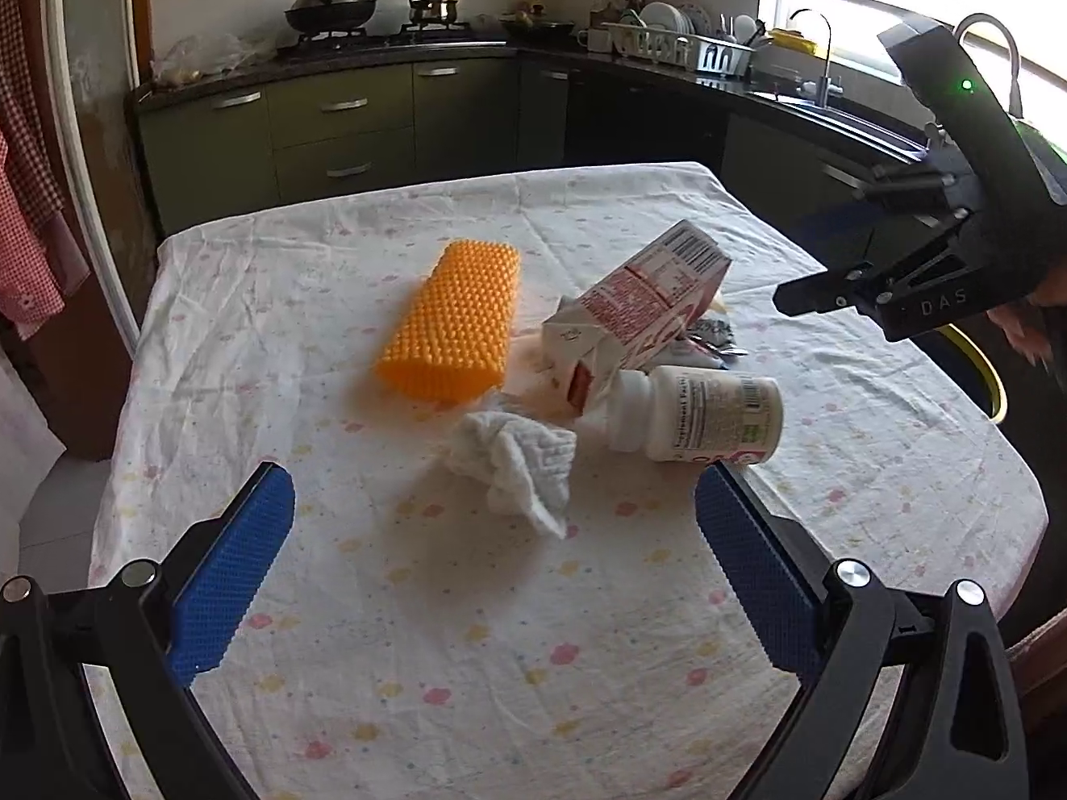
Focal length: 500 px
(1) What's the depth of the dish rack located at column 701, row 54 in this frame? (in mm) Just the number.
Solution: 1170
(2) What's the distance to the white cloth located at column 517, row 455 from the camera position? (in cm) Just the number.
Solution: 18.9
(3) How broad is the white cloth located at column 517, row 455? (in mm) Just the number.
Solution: 54
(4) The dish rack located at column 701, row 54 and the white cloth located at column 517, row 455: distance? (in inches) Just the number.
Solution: 56.4
